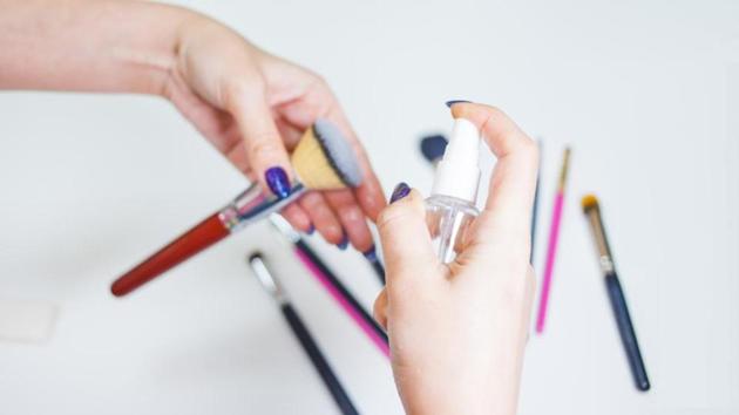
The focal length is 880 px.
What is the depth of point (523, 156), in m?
0.458
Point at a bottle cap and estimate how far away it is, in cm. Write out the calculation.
Location: (460, 163)
Edges: (454, 196), (466, 120)
Apparent size = sqrt((466 - 454)**2 + (196 - 120)**2) = 77 px
True size ~ 4.0 cm
Distance = focal length * true size / apparent size = 880 * 4.0 / 77 = 45.7 cm
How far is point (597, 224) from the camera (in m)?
0.645
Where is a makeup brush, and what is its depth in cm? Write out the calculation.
Location: (256, 204)
Edges: (113, 293), (350, 145)
Apparent size = sqrt((350 - 113)**2 + (293 - 145)**2) = 279 px
True size ~ 18.4 cm
Distance = focal length * true size / apparent size = 880 * 18.4 / 279 = 58.0 cm
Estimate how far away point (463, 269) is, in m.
0.432
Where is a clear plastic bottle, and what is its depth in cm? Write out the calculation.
Location: (454, 191)
Edges: (442, 262), (467, 121)
Apparent size = sqrt((467 - 442)**2 + (262 - 121)**2) = 143 px
True size ~ 7.5 cm
Distance = focal length * true size / apparent size = 880 * 7.5 / 143 = 46.2 cm
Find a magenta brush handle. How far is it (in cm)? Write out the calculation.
Location: (549, 262)
Edges: (539, 332), (560, 192)
Apparent size = sqrt((560 - 539)**2 + (332 - 192)**2) = 142 px
True size ~ 10.3 cm
Distance = focal length * true size / apparent size = 880 * 10.3 / 142 = 63.8 cm
